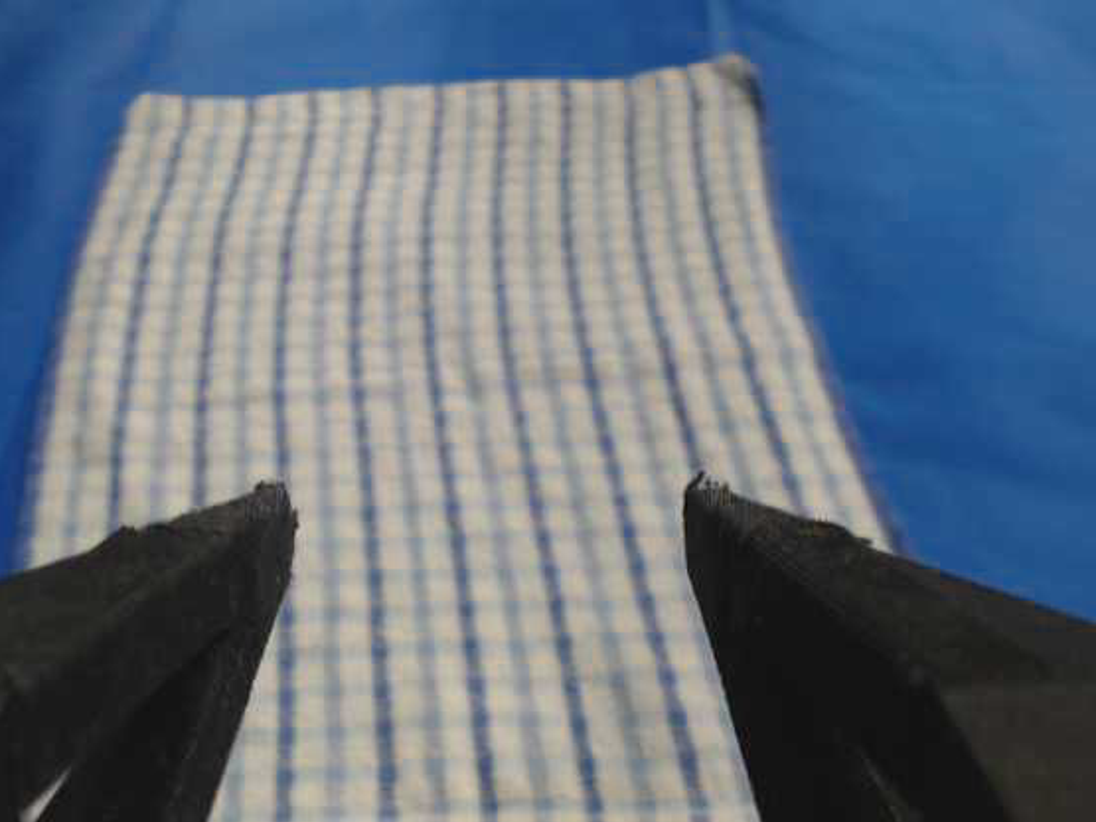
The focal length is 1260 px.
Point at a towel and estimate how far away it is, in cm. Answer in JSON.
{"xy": [472, 311], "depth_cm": 43.7}
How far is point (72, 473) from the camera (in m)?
0.40
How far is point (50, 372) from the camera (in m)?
0.42
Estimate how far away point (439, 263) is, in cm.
45.3
